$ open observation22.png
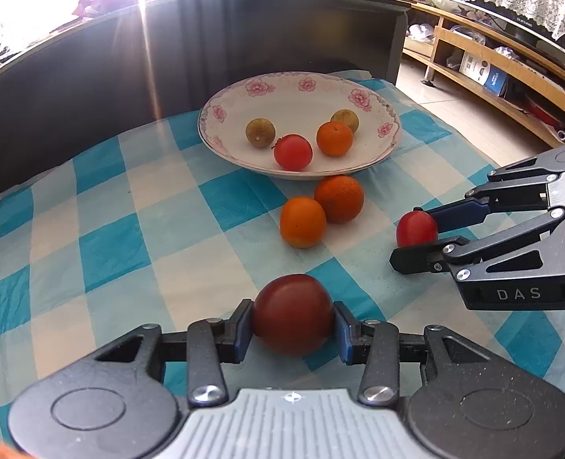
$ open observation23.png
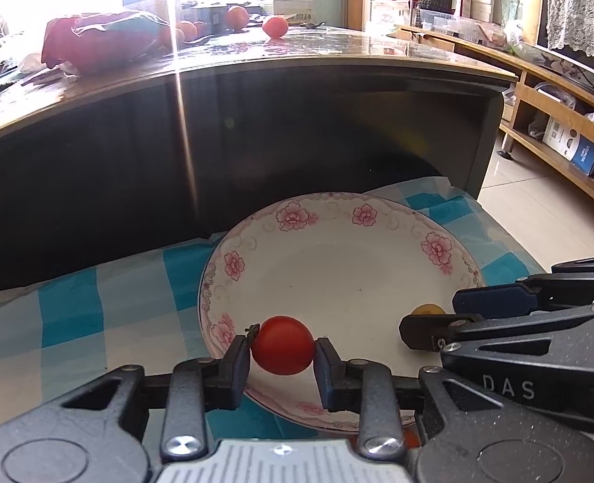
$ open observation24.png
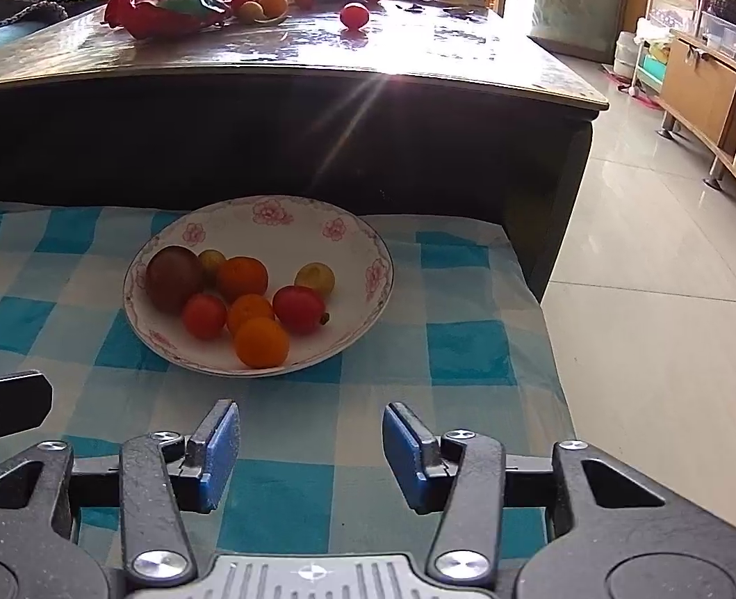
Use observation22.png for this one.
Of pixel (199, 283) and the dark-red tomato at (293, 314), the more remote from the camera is pixel (199, 283).
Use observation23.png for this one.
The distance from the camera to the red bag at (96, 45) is 18.8 cm.
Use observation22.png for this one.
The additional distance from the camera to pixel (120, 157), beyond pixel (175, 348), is 15.4 cm.
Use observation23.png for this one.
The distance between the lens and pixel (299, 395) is 15.8 cm.
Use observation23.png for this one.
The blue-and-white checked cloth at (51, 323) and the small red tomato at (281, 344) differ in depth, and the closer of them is the small red tomato.
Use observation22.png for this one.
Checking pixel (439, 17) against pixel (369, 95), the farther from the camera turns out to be pixel (439, 17).
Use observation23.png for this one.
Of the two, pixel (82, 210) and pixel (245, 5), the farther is pixel (245, 5).
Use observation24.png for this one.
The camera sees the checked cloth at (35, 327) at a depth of 31.5 cm.
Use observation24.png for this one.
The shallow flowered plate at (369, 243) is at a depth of 35.6 cm.
